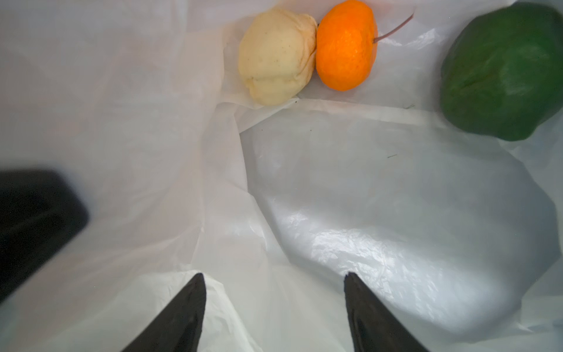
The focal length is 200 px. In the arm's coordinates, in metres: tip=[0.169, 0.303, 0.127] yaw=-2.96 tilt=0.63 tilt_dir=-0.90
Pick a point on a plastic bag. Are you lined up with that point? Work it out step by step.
Plastic bag: at (396, 213)
Going straight down, the gripper lands at: (308, 232)
Gap right in the image ≈ 0.080 m
Gap up in the image ≈ 0.021 m
Image right, in the arm's axes = (cos(yaw), sin(yaw)) = (cos(-2.96), sin(-2.96)) = (-0.984, -0.181)
Image up, in the arm's axes = (-sin(yaw), cos(yaw)) = (0.181, -0.984)
Move = gap right * image right + gap up * image up = 0.080 * (-0.984, -0.181) + 0.021 * (0.181, -0.984) = (-0.075, -0.035) m
Target = tip + move = (0.169, 0.303) + (-0.075, -0.035) = (0.094, 0.268) m
Distance to move = sqrt((-0.075)^2 + (-0.035)^2) = 0.083 m
Lined up (within 0.02 m)? 0.083 >= 0.02, so no
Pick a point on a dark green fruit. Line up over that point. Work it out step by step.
Dark green fruit: at (502, 69)
Going straight down, the gripper lands at: (308, 232)
Gap right in the image ≈ 0.127 m
Gap up in the image ≈ 0.109 m
Image right, in the arm's axes = (cos(yaw), sin(yaw)) = (cos(-2.96), sin(-2.96)) = (-0.984, -0.181)
Image up, in the arm's axes = (-sin(yaw), cos(yaw)) = (0.181, -0.984)
Move = gap right * image right + gap up * image up = 0.127 * (-0.984, -0.181) + 0.109 * (0.181, -0.984) = (-0.105, -0.130) m
Target = tip + move = (0.169, 0.303) + (-0.105, -0.130) = (0.064, 0.173) m
Distance to move = sqrt((-0.105)^2 + (-0.130)^2) = 0.167 m
Lined up before the move (within 0.02 m)? 0.167 >= 0.02, so no
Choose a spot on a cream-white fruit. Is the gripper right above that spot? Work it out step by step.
Cream-white fruit: at (277, 56)
Going straight down, the gripper lands at: (308, 232)
Gap right in the image ≈ -0.014 m
Gap up in the image ≈ 0.142 m
Image right, in the arm's axes = (cos(yaw), sin(yaw)) = (cos(-2.96), sin(-2.96)) = (-0.984, -0.181)
Image up, in the arm's axes = (-sin(yaw), cos(yaw)) = (0.181, -0.984)
Move = gap right * image right + gap up * image up = -0.014 * (-0.984, -0.181) + 0.142 * (0.181, -0.984) = (0.039, -0.137) m
Target = tip + move = (0.169, 0.303) + (0.039, -0.137) = (0.208, 0.166) m
Distance to move = sqrt(0.039^2 + (-0.137)^2) = 0.142 m
Lined up (within 0.02 m)? 0.142 >= 0.02, so no
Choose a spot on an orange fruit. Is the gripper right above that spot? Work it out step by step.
Orange fruit: at (345, 45)
Going straight down, the gripper lands at: (308, 232)
Gap right in the image ≈ 0.038 m
Gap up in the image ≈ 0.144 m
Image right, in the arm's axes = (cos(yaw), sin(yaw)) = (cos(-2.96), sin(-2.96)) = (-0.984, -0.181)
Image up, in the arm's axes = (-sin(yaw), cos(yaw)) = (0.181, -0.984)
Move = gap right * image right + gap up * image up = 0.038 * (-0.984, -0.181) + 0.144 * (0.181, -0.984) = (-0.011, -0.149) m
Target = tip + move = (0.169, 0.303) + (-0.011, -0.149) = (0.158, 0.154) m
Distance to move = sqrt((-0.011)^2 + (-0.149)^2) = 0.149 m
Lined up (within 0.02 m)? 0.149 >= 0.02, so no
